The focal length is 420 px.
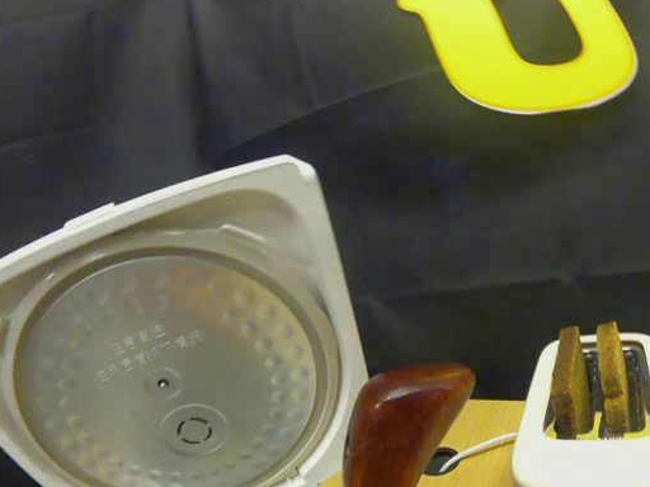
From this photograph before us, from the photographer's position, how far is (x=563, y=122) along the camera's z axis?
459 millimetres

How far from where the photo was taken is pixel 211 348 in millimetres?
196

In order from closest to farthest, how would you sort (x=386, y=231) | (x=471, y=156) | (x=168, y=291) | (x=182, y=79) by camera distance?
(x=168, y=291)
(x=471, y=156)
(x=386, y=231)
(x=182, y=79)

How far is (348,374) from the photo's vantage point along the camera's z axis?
0.736 feet

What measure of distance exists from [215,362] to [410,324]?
481 mm

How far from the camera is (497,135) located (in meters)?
0.510

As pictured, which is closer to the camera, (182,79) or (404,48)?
(404,48)

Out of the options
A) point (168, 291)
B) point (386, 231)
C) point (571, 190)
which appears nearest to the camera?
point (168, 291)

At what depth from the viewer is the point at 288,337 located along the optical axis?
0.694 ft

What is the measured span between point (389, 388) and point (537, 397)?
25.4 cm

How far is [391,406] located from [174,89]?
86.1 cm

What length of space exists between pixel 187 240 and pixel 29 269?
79mm

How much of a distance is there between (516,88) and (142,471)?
2.010 feet

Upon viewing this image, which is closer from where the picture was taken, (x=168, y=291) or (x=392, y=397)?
(x=392, y=397)

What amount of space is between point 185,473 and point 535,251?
513 millimetres

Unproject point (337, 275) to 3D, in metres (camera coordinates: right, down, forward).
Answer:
(0.006, 0.019, 0.210)

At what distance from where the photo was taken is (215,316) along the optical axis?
0.642ft

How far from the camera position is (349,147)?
0.613 metres

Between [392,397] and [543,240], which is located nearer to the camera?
[392,397]

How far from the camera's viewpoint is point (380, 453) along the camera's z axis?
0.079 meters

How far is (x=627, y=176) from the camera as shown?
0.423m

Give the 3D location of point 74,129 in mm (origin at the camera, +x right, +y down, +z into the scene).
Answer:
(-550, -315, 743)

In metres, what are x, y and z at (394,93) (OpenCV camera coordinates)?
(0.093, -0.258, 0.563)
